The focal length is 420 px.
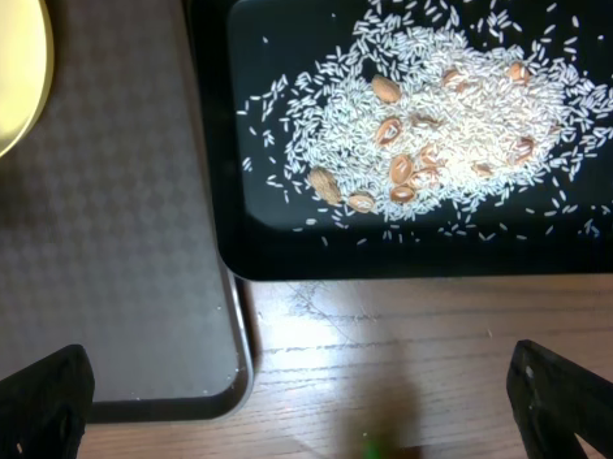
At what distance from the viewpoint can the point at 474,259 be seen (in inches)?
11.20

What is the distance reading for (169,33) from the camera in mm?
272

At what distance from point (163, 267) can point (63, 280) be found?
87 mm

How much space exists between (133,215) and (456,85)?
0.784ft

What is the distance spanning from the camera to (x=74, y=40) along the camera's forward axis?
280 mm

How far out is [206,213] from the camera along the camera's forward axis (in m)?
0.30

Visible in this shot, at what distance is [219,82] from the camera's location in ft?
0.89

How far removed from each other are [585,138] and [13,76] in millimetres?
384

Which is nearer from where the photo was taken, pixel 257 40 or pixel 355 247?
pixel 257 40

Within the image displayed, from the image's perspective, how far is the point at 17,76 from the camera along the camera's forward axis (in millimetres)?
288

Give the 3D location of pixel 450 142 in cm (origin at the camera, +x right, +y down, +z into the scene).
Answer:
(9.2, -5.5, 27.1)

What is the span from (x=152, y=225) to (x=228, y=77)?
0.12m

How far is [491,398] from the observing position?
0.32 m

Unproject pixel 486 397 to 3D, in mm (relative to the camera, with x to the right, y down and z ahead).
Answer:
(134, 126, 320)

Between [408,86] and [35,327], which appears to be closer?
[408,86]

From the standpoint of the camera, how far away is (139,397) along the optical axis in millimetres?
351

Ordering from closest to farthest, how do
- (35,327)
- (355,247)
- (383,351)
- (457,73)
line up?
(457,73)
(355,247)
(383,351)
(35,327)

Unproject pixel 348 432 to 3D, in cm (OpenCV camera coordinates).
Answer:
(3.3, 16.3, 34.1)

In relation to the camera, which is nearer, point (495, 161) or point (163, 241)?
point (495, 161)

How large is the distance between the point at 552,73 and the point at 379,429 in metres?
0.28

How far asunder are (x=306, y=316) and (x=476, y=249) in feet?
0.42

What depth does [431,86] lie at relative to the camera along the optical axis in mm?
264

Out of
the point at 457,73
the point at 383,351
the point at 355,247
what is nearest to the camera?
the point at 457,73
